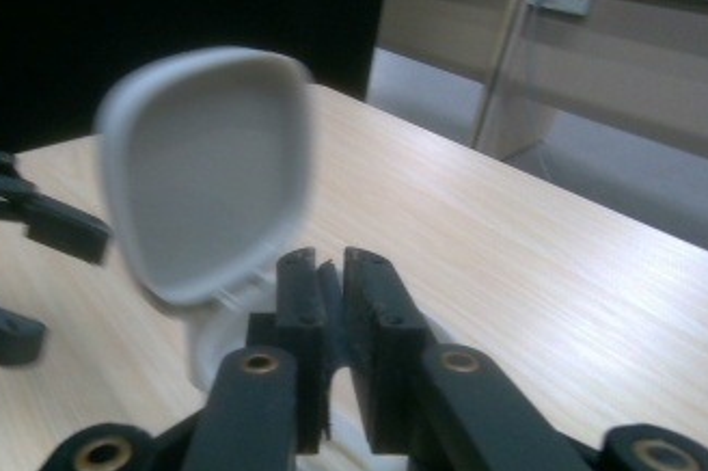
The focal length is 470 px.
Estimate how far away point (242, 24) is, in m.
0.947
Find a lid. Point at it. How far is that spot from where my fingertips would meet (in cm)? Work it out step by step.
Where the fingertips would meet: at (323, 282), depth ≈ 11.2 cm
Lid: at (201, 119), depth ≈ 13.1 cm
Ahead = object depth - fingertip depth = 13.1 - 11.2 = 1.9 cm
Right of the fingertips ≈ -3.2 cm
Down from the fingertips ≈ -4.4 cm
Distance = sqrt(ahead^2 + right^2 + down^2) = sqrt(1.9^2 + (-3.2)^2 + (-4.4)^2) = 5.8 cm
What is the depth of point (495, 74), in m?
1.605
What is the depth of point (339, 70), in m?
1.300
